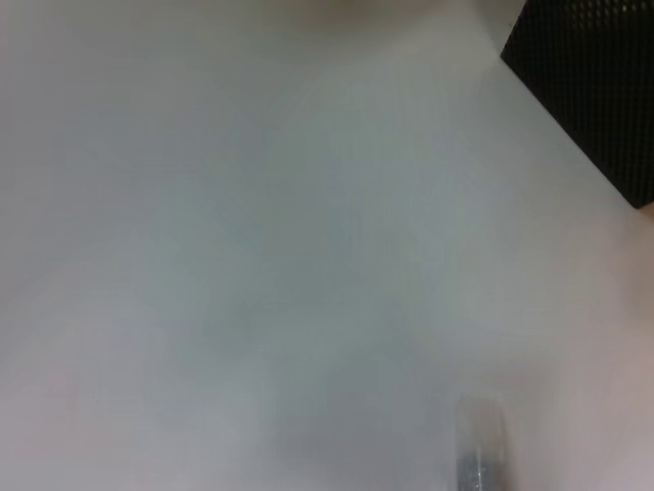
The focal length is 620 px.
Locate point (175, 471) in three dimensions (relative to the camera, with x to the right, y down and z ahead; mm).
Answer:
(-49, 70, 195)

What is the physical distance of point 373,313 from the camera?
0.663ft

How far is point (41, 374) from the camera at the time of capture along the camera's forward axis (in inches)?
7.97

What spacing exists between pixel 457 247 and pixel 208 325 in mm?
86

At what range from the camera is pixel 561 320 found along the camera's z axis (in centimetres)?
20.0

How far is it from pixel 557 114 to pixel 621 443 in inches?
4.22

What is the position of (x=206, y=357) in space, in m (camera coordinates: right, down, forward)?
(-0.041, 0.036, 0.201)

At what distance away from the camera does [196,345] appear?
7.97 inches

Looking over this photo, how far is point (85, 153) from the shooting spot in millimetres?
218

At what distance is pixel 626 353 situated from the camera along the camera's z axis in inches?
7.75

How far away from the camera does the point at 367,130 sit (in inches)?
8.48

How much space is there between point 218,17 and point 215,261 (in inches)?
3.55

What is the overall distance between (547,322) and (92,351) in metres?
0.15

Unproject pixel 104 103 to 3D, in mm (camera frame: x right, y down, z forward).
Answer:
(-81, -51, 222)

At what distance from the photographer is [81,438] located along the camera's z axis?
0.20 meters

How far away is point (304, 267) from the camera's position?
0.21 meters

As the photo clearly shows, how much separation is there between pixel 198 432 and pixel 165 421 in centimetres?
1.1

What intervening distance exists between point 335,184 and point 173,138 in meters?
0.06
